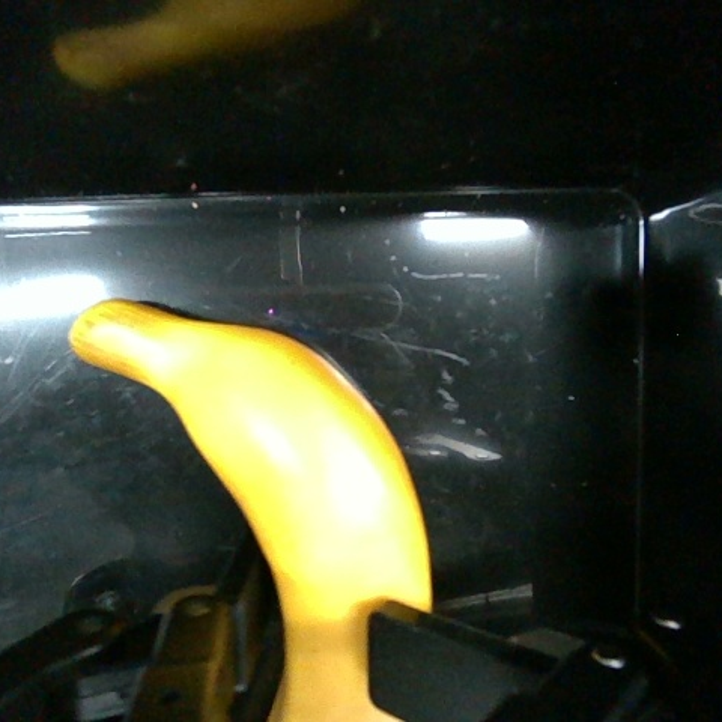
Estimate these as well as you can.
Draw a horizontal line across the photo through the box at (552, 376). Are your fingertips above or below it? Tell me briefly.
The fingertips appear below the box at (552, 376) in the photo.
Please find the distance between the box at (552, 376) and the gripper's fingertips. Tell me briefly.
The box at (552, 376) is located 87 mm from the end effector's fingertips.
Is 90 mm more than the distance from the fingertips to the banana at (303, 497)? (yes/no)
yes
